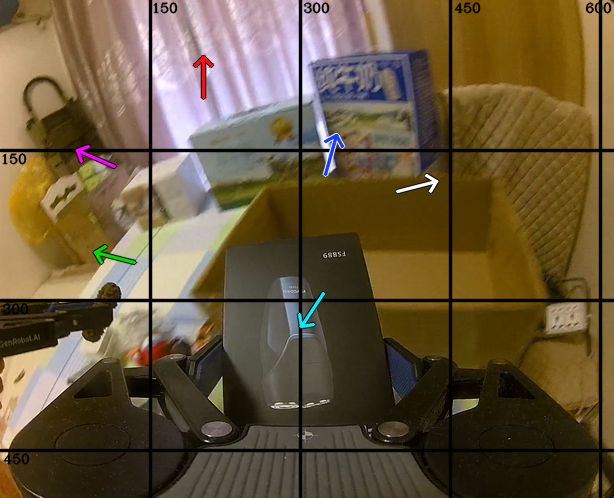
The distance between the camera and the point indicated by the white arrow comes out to 355mm.
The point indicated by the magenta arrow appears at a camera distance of 1485mm.
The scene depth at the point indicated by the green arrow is 1211mm.
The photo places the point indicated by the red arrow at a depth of 1251mm.
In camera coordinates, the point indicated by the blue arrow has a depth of 612mm.
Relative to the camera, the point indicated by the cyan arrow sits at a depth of 117mm.
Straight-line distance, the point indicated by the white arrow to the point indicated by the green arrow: 1469mm.
